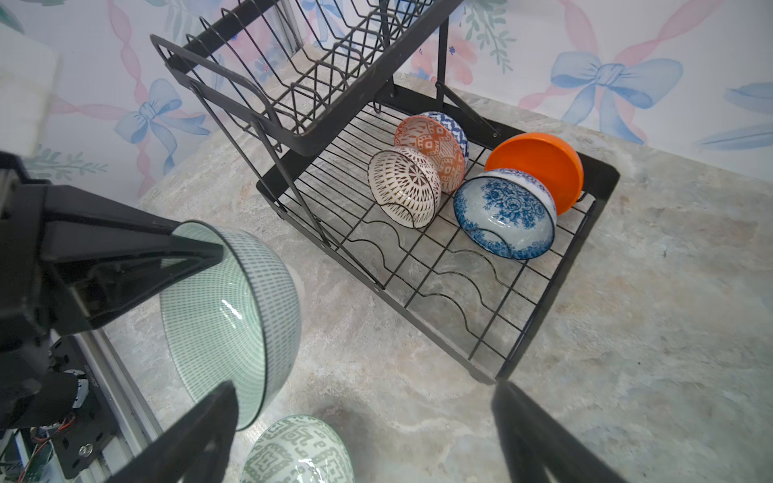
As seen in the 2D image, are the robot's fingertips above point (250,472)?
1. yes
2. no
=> 1.
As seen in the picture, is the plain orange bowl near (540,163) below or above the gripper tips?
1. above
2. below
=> 1.
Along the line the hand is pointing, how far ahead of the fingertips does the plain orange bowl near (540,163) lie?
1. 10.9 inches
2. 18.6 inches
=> 1.
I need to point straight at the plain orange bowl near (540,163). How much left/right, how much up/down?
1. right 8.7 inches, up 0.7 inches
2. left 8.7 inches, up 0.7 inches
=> 1.
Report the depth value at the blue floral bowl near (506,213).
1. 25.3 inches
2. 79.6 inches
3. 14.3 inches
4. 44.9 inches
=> 3.
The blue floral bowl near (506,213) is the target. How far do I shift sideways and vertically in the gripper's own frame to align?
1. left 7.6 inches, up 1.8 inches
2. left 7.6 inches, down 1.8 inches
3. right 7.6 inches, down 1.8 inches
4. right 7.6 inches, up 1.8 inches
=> 3.
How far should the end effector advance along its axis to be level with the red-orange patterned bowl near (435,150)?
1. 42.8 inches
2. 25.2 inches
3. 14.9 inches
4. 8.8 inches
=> 3.
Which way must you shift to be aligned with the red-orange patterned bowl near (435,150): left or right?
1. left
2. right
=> 2.
